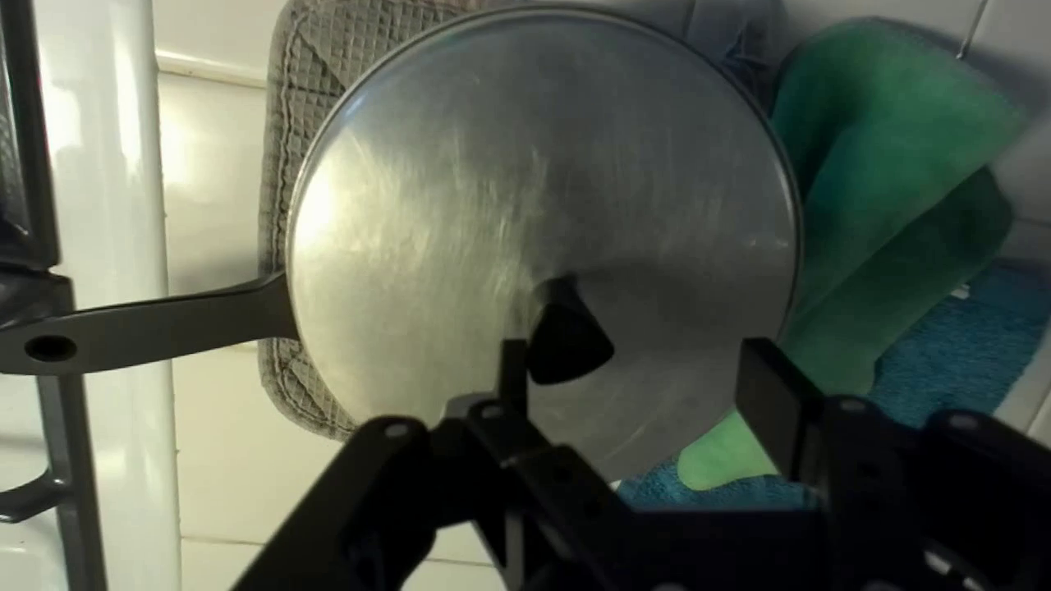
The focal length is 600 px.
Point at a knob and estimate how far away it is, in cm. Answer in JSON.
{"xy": [568, 345], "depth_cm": 15.5}
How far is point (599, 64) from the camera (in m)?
0.160
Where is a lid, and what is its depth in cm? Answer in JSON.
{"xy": [443, 204], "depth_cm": 17.1}
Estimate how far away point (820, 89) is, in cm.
22.4
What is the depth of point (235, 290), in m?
0.204
